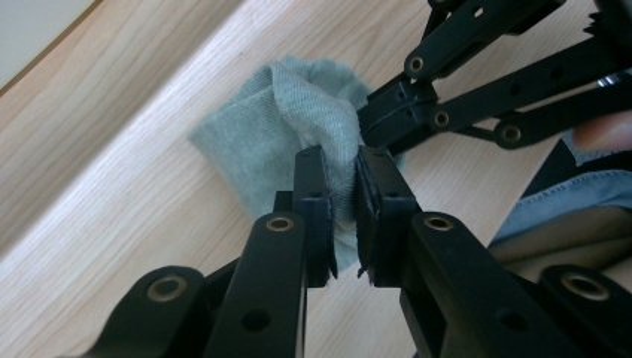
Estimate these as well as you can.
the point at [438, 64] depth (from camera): 10.7 centimetres
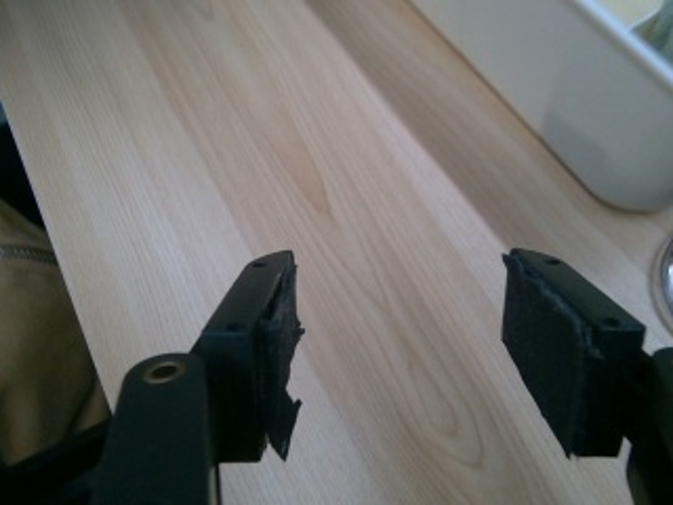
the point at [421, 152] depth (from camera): 21.0 centimetres
